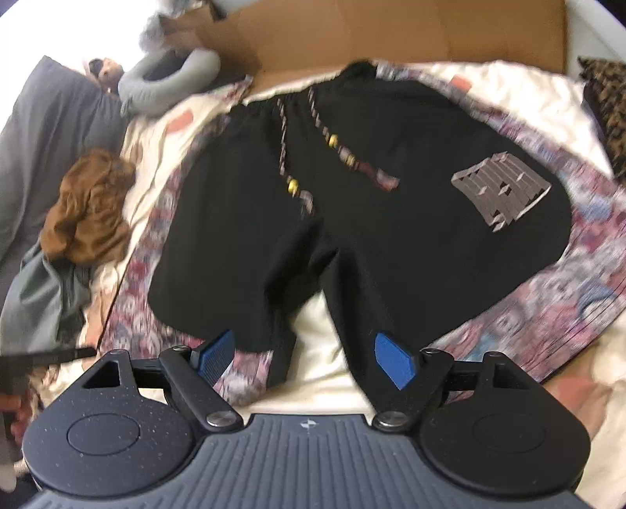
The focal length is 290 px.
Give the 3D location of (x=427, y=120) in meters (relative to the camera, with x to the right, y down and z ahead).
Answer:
(0.152, -0.191, 0.322)

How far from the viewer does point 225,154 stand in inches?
17.67

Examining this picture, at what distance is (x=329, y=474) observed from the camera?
4.1 cm

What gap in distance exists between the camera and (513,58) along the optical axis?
1.078ft

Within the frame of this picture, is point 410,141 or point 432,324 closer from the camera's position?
point 432,324

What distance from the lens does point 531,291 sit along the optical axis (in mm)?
189

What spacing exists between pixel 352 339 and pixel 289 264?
100 mm

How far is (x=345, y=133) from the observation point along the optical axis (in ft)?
1.18

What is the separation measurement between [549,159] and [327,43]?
0.55m

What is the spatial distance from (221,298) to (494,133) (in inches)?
15.19

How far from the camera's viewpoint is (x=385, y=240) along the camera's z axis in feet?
0.88

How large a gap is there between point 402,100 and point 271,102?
242mm

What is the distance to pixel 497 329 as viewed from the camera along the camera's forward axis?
18.9cm

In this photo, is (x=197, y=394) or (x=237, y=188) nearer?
(x=197, y=394)

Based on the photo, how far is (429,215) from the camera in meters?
0.26

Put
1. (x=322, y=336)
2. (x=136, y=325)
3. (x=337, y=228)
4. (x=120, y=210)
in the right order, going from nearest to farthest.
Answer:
(x=322, y=336) < (x=337, y=228) < (x=136, y=325) < (x=120, y=210)

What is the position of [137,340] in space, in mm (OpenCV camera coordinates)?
(-233, 99, 330)

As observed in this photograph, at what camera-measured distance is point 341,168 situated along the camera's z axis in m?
0.34

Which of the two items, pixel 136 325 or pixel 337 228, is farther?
pixel 136 325

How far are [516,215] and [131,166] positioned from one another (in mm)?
771

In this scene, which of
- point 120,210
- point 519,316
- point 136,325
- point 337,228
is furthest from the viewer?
point 120,210

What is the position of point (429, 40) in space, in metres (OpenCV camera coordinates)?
(0.234, -0.443, 0.403)

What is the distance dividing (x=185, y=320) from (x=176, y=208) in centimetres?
21.8
